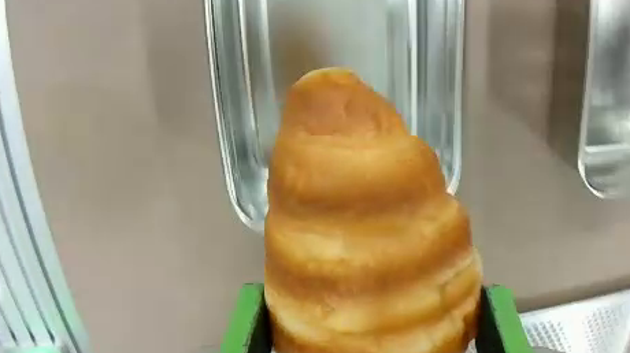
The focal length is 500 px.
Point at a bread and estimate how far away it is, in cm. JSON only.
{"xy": [371, 263], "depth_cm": 11.2}
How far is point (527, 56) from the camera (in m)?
0.320
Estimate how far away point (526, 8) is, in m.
0.307
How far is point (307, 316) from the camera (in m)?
0.116
